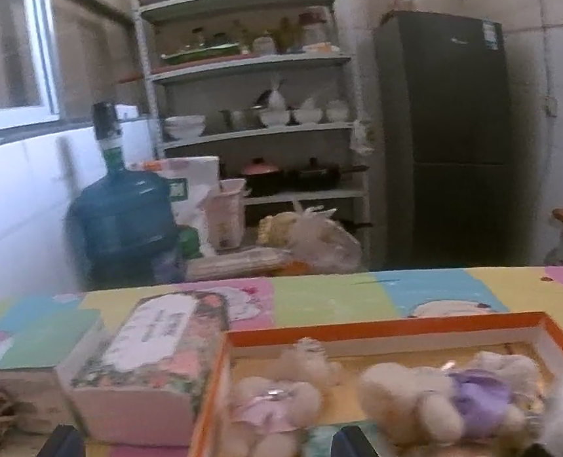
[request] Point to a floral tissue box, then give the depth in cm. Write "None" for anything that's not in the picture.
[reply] (148, 380), 22.2 cm
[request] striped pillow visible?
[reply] no
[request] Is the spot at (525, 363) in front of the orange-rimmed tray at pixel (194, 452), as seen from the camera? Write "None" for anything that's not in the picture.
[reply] no
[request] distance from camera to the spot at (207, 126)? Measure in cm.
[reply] Estimated at 200.7 cm.
